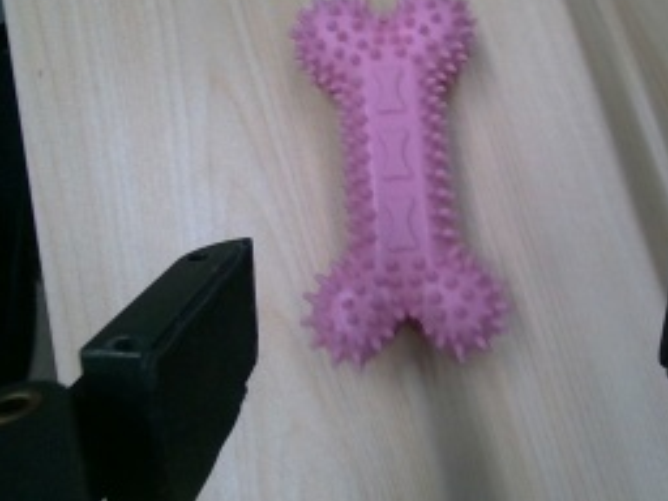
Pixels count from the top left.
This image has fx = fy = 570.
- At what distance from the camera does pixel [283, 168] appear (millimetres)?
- 195 millimetres.
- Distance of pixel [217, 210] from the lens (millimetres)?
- 195 millimetres.
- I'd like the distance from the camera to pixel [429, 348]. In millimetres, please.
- 178 millimetres.
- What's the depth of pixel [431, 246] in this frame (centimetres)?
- 15.6 centimetres.
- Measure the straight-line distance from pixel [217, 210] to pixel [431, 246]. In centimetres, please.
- 7.7 centimetres.
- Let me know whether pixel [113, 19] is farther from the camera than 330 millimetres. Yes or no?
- No.
